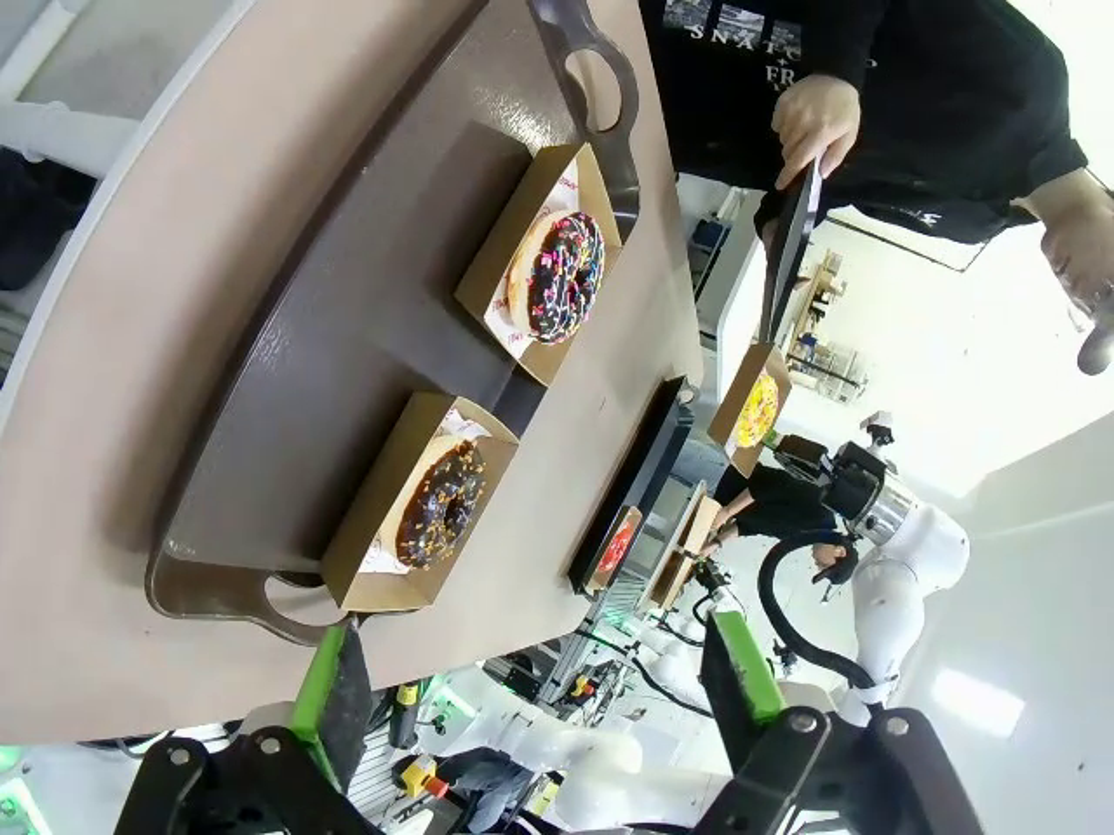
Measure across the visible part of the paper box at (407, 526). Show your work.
Physical size ≈ 15.0 cm
Edge pixels: (362, 611), (473, 404)
Size in pixels = √((473 − 362)² + (611 − 404)²) = 235 px
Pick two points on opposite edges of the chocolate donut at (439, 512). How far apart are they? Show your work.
Physical size ≈ 9.2 cm
Edge pixels: (408, 566), (475, 446)
Size in pixels = √((475 − 408)² + (566 − 446)²) = 137 px
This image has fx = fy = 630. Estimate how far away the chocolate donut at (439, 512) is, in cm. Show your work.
Depth = focal length × physical size ÷ size in pixels = 630 × 9.2 ÷ 137 = 42.3 cm
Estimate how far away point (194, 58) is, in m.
0.170
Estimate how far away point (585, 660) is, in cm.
265.0
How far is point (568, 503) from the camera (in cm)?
77.7
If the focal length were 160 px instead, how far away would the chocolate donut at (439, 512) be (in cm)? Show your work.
Depth = focal length × physical size ÷ size in pixels = 160 × 9.2 ÷ 137 = 10.7 cm
